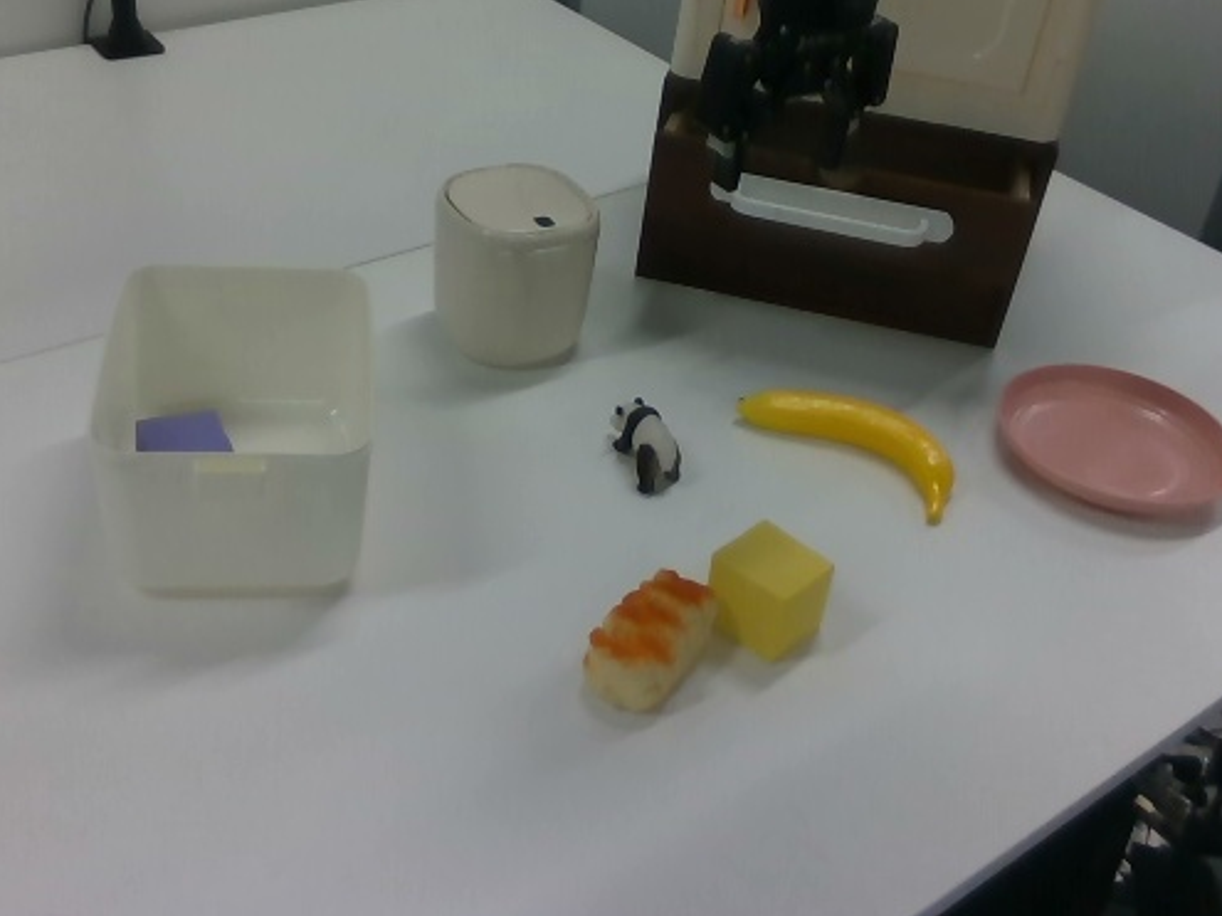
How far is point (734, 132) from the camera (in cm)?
96.0
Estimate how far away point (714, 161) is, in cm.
98.2
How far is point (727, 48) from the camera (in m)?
0.932
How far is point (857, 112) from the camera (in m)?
1.012
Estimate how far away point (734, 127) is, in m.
0.960
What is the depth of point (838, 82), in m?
0.978
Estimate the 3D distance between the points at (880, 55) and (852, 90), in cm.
3.1
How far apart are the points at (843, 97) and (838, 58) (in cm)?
3.9
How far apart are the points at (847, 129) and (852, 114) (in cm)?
1.2
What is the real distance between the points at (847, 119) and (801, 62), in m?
0.086
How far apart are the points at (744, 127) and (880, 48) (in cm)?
11.6
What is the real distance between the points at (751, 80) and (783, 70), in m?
0.029
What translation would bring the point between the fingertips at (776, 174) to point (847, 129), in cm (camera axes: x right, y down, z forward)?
4.8, -3.0, 0.0
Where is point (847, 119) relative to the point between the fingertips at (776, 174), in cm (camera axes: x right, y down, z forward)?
4.9, -3.7, 0.0
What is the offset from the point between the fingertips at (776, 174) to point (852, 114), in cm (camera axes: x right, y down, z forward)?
5.0, -3.9, -0.7
